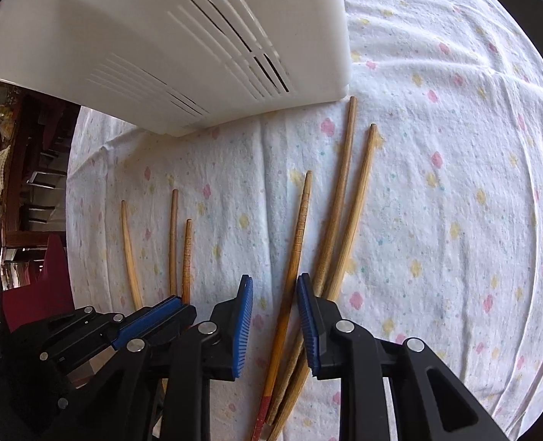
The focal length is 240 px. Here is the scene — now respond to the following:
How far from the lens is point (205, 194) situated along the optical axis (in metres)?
0.153

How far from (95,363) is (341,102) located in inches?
16.30

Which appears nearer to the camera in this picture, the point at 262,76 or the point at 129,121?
the point at 262,76

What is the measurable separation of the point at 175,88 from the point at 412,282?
159mm

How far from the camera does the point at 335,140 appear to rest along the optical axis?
0.125 metres

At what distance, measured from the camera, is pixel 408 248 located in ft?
0.360

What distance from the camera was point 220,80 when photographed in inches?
3.83

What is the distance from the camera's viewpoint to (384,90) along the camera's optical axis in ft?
0.374

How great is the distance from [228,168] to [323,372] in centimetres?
12.6

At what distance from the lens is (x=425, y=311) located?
0.341 ft

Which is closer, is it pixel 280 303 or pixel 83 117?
pixel 280 303

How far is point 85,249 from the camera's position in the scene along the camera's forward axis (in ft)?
0.711

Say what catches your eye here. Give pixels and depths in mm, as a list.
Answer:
- red-ended chopstick (293, 257): 129 mm

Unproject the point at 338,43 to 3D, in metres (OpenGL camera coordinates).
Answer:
(0.027, 0.073, -0.074)

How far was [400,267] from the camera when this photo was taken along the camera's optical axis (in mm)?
111

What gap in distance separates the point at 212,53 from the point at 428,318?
0.169 meters

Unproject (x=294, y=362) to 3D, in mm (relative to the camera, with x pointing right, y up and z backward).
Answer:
(14, -86, -124)

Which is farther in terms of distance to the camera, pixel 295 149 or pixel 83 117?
pixel 83 117
